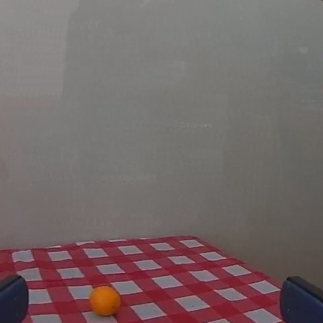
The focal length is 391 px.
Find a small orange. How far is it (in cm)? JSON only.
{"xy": [105, 301], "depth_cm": 38.6}
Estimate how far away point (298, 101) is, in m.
0.782
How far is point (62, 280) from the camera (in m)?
0.468
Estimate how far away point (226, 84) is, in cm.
69.5
